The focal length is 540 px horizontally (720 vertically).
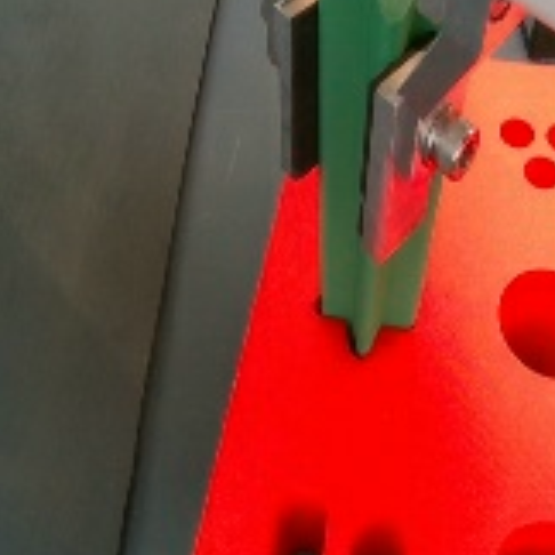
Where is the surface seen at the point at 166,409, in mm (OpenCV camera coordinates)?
(-49, 44, 242)

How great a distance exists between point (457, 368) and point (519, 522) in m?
0.042

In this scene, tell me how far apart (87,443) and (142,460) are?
1.02 inches

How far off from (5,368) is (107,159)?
3.77 inches

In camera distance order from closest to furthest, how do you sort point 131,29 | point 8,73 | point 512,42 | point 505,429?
point 505,429, point 8,73, point 131,29, point 512,42

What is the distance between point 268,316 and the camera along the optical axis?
0.655 ft

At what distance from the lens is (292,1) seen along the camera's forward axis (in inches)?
4.85

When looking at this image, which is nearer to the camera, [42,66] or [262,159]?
[42,66]

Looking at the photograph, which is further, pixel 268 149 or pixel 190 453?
pixel 268 149

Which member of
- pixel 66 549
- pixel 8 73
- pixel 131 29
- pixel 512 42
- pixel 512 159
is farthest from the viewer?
pixel 512 42

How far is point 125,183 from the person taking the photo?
27.0 cm

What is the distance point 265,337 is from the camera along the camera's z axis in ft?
0.643

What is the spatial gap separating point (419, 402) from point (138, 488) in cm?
12.2

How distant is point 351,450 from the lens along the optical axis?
6.77 inches

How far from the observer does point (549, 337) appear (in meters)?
0.208

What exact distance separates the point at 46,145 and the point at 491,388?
0.201m

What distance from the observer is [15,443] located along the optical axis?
7.74 inches

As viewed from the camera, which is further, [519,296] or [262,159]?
[262,159]

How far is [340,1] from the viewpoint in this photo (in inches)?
4.75

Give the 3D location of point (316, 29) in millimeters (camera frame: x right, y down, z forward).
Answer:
(10, -44, 128)

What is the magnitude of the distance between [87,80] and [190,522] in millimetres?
169

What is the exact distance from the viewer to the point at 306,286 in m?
0.204

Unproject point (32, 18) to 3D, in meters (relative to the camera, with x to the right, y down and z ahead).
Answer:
(-0.115, -0.092, 0.262)
